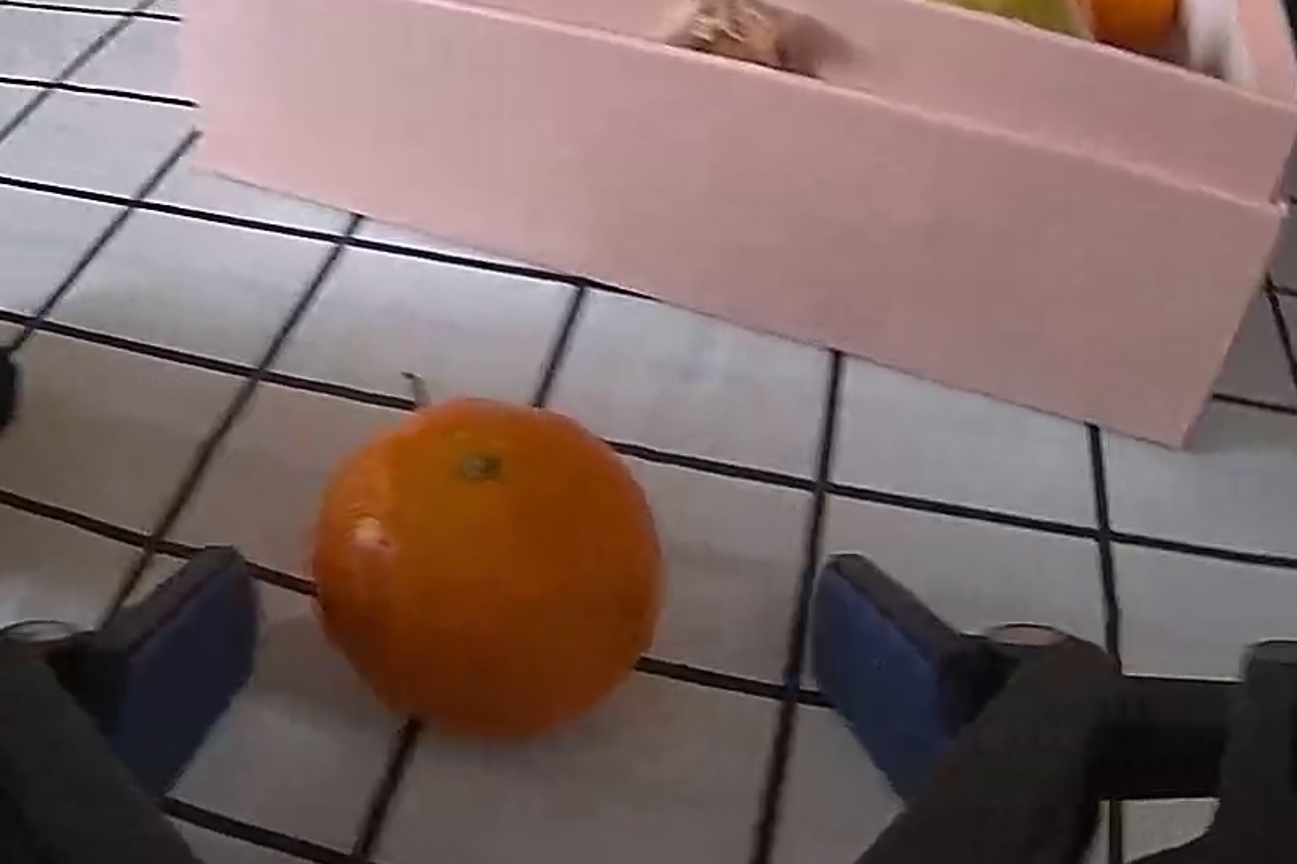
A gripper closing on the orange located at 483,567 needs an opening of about 4 cm.
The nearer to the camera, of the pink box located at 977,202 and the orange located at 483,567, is the orange.
